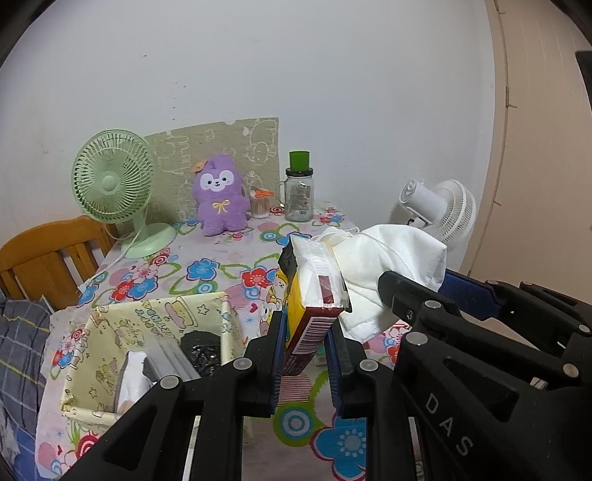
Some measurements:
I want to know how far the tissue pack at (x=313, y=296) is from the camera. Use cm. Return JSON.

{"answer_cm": 9.4}

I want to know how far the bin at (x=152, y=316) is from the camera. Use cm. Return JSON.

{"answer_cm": 24.5}

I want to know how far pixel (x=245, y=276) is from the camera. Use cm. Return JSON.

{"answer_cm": 44.4}

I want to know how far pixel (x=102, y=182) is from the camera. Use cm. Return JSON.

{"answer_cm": 36.6}

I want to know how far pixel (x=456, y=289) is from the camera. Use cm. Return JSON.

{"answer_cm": 10.9}

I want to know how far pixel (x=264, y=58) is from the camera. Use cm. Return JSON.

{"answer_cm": 53.5}

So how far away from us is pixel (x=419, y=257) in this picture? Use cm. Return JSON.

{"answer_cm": 12.2}

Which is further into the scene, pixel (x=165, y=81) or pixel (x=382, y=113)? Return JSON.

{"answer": "pixel (x=382, y=113)"}

